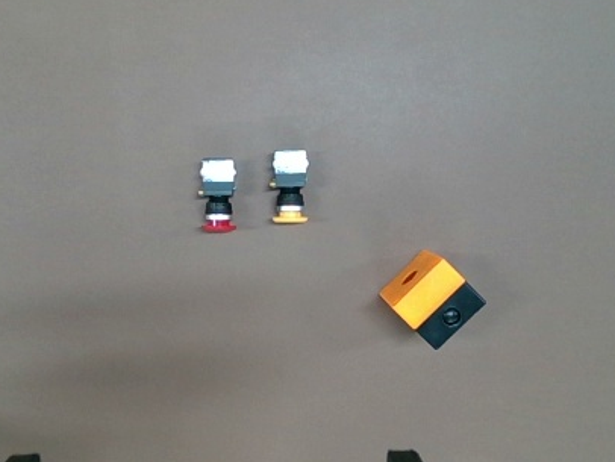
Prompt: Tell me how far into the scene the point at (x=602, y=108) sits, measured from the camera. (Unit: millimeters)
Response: 671

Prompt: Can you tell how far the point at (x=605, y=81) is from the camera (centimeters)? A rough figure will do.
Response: 67

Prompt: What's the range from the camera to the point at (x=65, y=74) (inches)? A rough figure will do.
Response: 25

